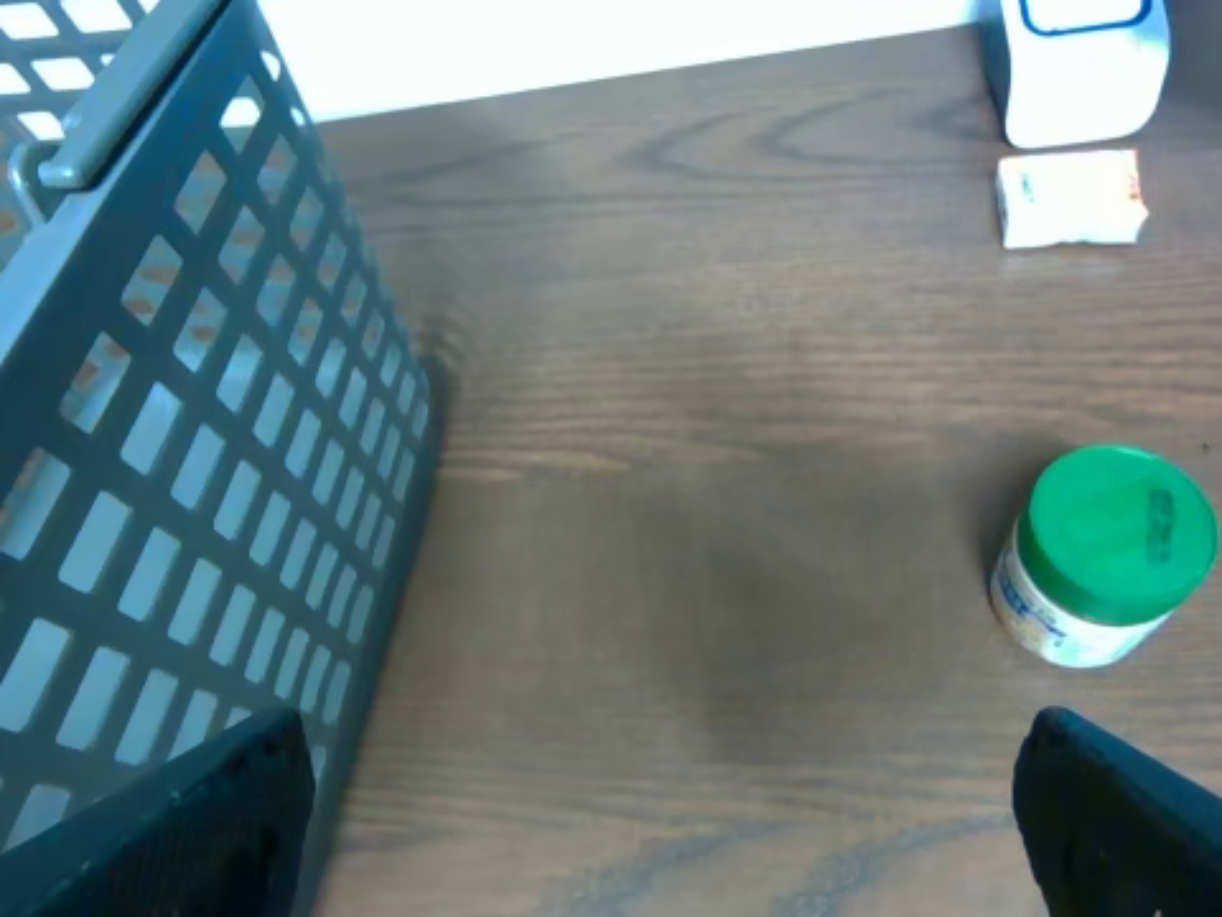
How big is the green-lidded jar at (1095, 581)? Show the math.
Physical span ≈ 9.6 cm
Edge pixels: (1056, 661), (1159, 456)
Span in the image = √((1159 - 1056)² + (661 - 456)²) = 229 px
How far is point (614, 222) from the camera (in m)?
0.546
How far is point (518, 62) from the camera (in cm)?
62.1
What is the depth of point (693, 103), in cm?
59.3
